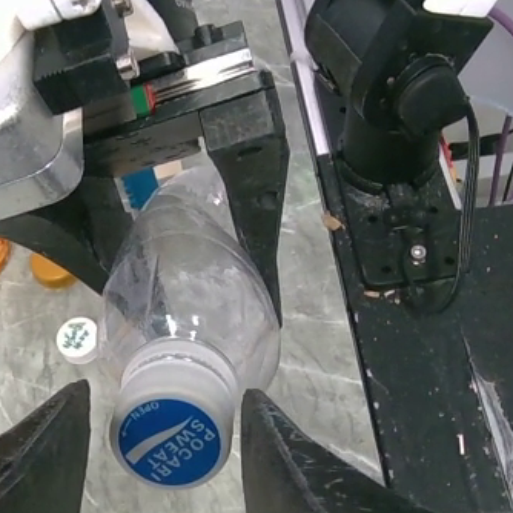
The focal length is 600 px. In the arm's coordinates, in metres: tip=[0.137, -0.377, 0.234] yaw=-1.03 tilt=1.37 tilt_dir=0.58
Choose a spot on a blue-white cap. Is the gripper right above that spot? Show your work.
Blue-white cap: pixel (177, 403)
Where the gripper would land: (166, 402)
Offset right in the picture: about 0.005 m
Offset up in the picture: about -0.005 m
Picture right, in the arm's axes = (cos(yaw), sin(yaw)) = (cos(-1.03), sin(-1.03)) = (0.515, -0.857)
Picture up, in the arm's axes = (-sin(yaw), cos(yaw)) = (0.857, 0.515)
Move = offset right * picture right + offset up * picture up = 0.005 * (0.515, -0.857) + (-0.005) * (0.857, 0.515) = (-0.002, -0.007) m
Goal = tip + move = (0.137, -0.377) + (-0.002, -0.007) = (0.135, -0.384) m
Length of the move = sqrt((-0.002)^2 + (-0.007)^2) = 0.007 m
Lined up (within 0.02 m)? 0.007 < 0.02, so yes
